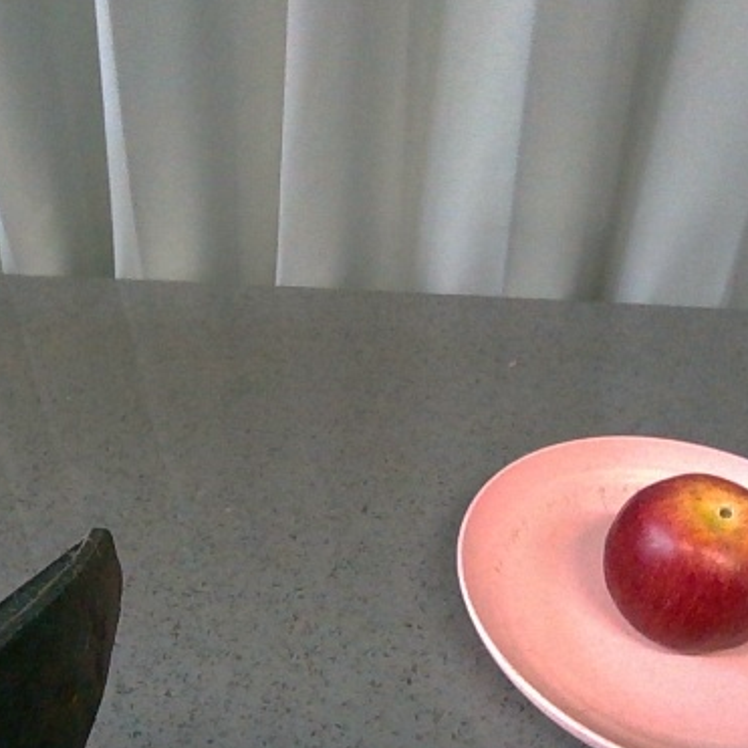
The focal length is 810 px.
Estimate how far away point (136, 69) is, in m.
0.635
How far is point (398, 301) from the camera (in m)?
0.732
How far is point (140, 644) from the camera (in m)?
0.388
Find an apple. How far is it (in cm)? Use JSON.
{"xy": [690, 557], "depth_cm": 34.9}
